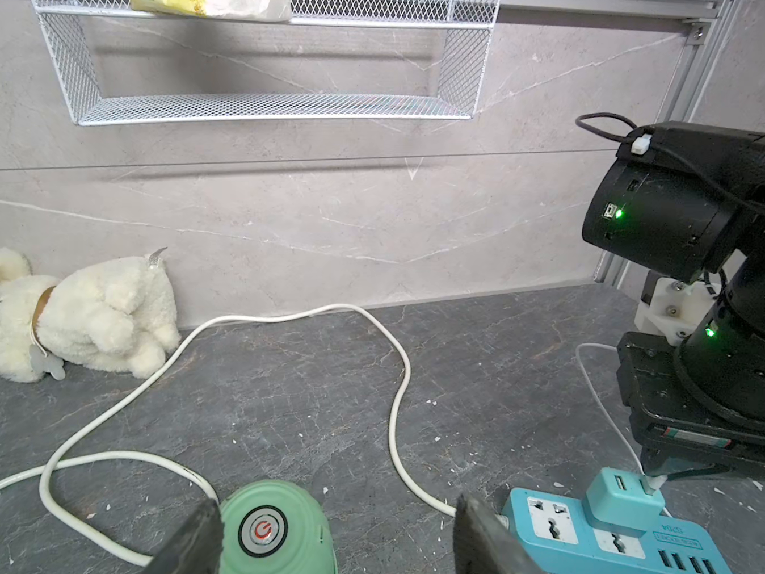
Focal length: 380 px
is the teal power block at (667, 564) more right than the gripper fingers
yep
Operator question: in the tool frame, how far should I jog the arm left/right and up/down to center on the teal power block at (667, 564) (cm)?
It's 26.3 cm right and 22.3 cm down.
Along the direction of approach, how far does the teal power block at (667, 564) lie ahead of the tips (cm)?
About 12.2 cm, forward only.
